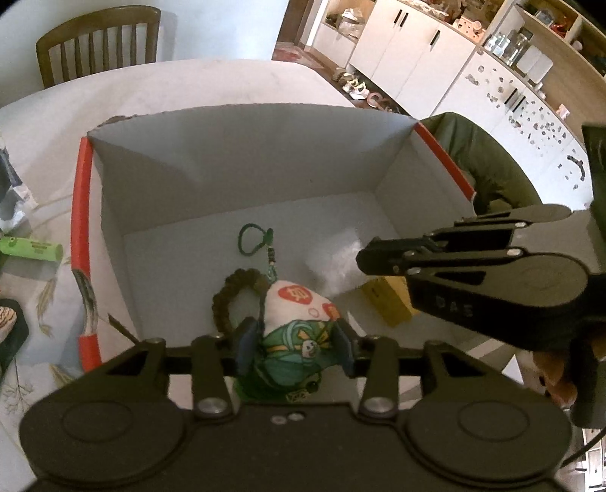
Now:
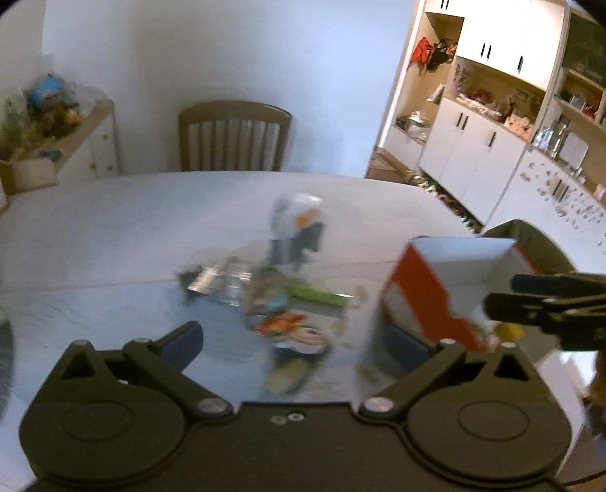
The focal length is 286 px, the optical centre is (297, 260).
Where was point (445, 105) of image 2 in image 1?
[382, 2]
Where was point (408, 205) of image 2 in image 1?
[258, 83]
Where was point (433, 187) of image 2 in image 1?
[363, 85]
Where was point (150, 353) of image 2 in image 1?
on the gripper
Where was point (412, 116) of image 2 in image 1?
[345, 13]
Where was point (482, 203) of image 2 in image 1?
[420, 102]
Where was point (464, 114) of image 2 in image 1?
[404, 11]
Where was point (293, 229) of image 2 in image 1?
out of view
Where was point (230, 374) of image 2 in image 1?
out of view
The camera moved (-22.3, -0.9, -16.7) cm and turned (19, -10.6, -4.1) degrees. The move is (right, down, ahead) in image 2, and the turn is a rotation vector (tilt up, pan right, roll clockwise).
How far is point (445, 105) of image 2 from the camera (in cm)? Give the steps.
Same point in image 1: (382, 2)
Lens distortion: too large to triangulate
Depth by eye ≈ 198.9 cm
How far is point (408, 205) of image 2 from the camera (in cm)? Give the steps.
Same point in image 1: (258, 83)
Lens distortion: too large to triangulate
Depth by eye ≈ 61.2 cm
